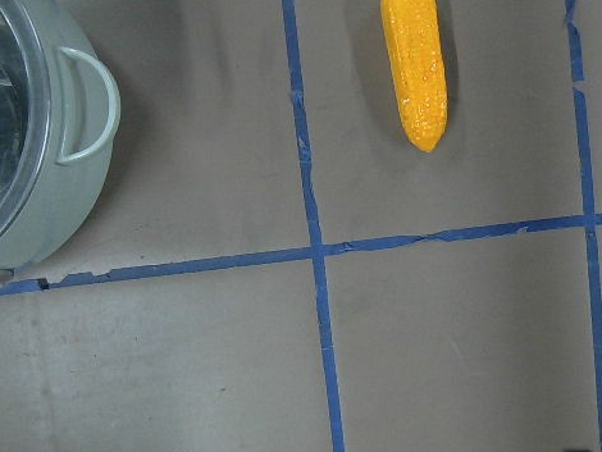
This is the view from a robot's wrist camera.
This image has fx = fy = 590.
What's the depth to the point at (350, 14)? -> 19.4 inches
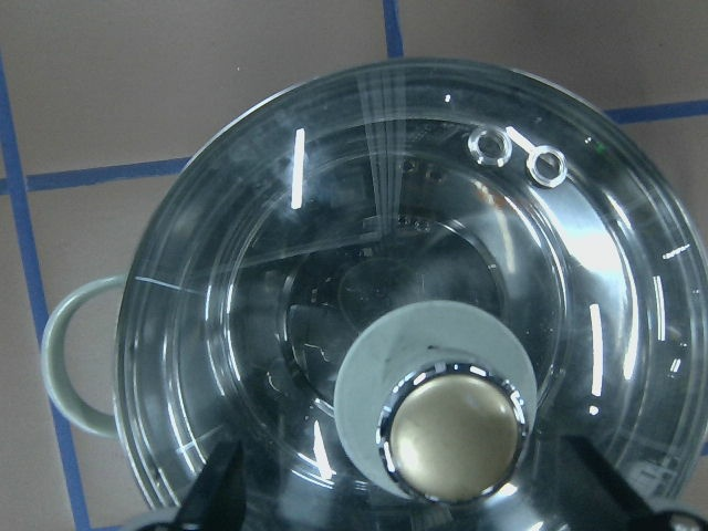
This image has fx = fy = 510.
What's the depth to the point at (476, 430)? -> 5.7 inches
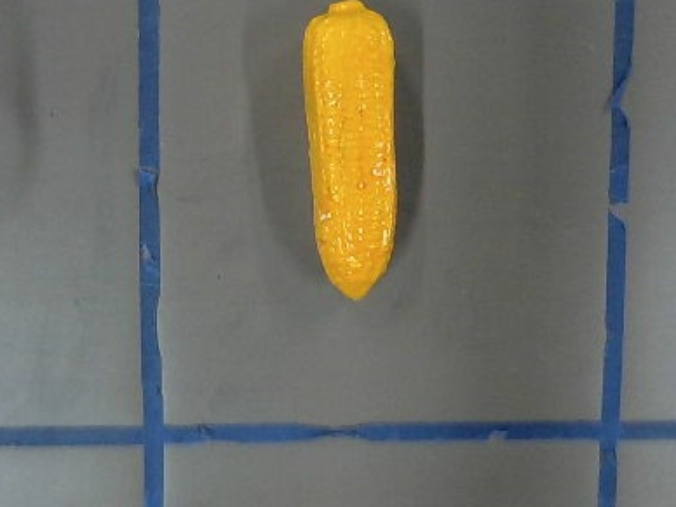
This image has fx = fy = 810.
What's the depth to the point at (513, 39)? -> 16.0 inches
